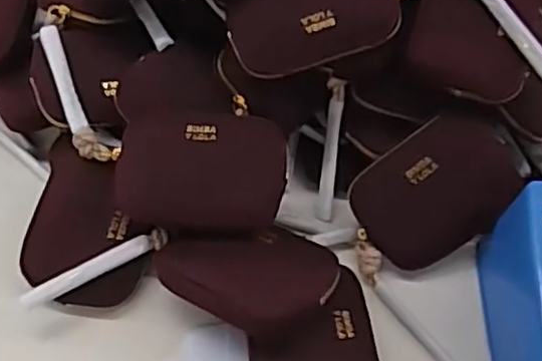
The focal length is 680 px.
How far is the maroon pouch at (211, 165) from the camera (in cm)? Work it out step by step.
Opposite edges: (115, 172), (286, 172)
Real size ≈ 11.9 cm
Apparent size = 286 - 115 = 171 px
Distance = focal length * real size / apparent size = 680 * 11.9 / 171 = 47.3 cm
